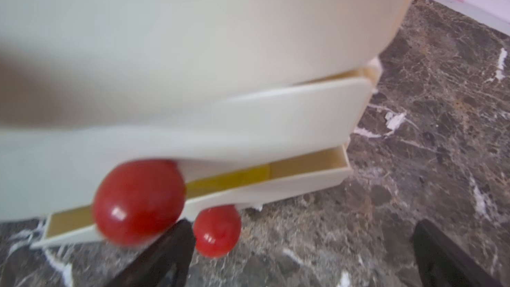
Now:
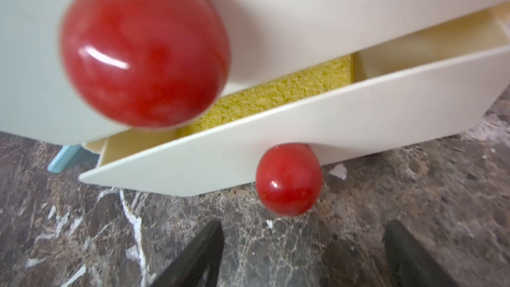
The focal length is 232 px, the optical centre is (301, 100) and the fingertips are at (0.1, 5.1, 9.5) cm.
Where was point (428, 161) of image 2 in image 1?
[315, 193]
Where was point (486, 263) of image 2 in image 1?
[341, 255]
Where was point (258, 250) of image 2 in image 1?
[193, 273]
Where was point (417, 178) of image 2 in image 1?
[307, 206]
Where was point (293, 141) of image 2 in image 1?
[223, 204]
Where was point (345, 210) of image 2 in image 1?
[261, 233]
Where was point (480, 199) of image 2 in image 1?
[341, 216]
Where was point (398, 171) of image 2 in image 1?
[296, 201]
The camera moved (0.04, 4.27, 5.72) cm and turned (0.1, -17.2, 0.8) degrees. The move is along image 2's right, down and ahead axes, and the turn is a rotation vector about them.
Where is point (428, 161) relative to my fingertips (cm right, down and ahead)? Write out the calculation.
In image 1: (315, 193)
Lens distortion: small
With the camera's turn undone = (315, 193) rotated by (-0.1, 17.2, -0.8) degrees = (390, 199)
Disparity in x = 390 - 428 = -38 px
Pixels from centre = 390 - 301 = 89 px
Depth = (focal length * move right - pixels from centre * move ahead) / disparity = (232 * 0.04 - 89 * 5.72) / (-38) = (9.28 - 509.08) / (-38) = -499.8 / (-38) = 13.2 cm
Right of the camera: about 7.3 cm
Down from the camera: about 3.2 cm
From the fingertips = (right, down, depth) - fingertips = (7.3, 3.2, 13.2) - (0.1, 5.1, 9.5) = (7.2, -1.9, 3.7) cm
Would closing now pinch that exact spot? no
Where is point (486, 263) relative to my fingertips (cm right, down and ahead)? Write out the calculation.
In image 1: (341, 255)
Lens distortion: small
With the camera's turn undone = (341, 255) rotated by (-0.1, 17.2, -0.8) degrees = (422, 271)
Disparity in x = 422 - 486 = -64 px
Pixels from centre = 422 - 301 = 121 px
Depth = (focal length * move right - pixels from centre * move ahead) / disparity = (232 * 0.04 - 121 * 5.72) / (-64) = (9.28 - 692.12) / (-64) = -682.84 / (-64) = 10.7 cm
Right of the camera: about 8.6 cm
Down from the camera: about 7.1 cm
From the fingertips = (right, down, depth) - fingertips = (8.6, 7.1, 10.7) - (0.1, 5.1, 9.5) = (8.5, 2.0, 1.2) cm
Would closing now pinch that exact spot? no
